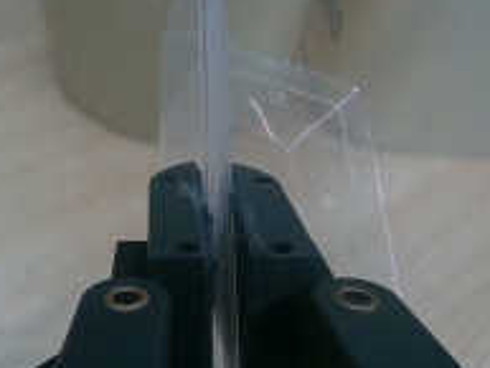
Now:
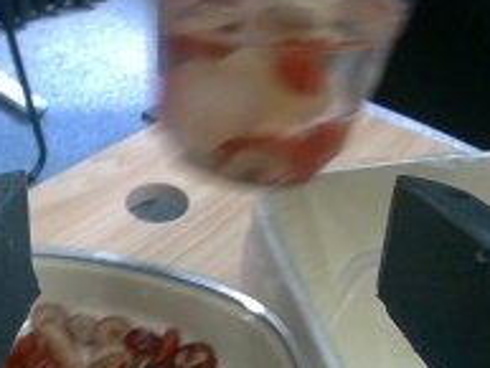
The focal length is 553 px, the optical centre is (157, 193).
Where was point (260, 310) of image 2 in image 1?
out of view
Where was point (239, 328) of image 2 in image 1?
out of view
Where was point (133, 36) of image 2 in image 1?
out of view
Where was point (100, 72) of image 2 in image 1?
out of view
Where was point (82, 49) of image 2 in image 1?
out of view
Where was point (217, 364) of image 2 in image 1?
out of view
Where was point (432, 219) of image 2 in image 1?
on the gripper
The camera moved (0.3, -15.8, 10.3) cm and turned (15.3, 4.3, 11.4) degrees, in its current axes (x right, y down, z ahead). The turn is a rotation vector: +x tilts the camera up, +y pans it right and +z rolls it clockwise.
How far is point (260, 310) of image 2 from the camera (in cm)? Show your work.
Match in image 1: out of view, so can't triangulate
Depth by eye ≈ 18.9 cm
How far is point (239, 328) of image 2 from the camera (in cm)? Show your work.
Match in image 1: out of view, so can't triangulate
Depth by eye ≈ 19.2 cm
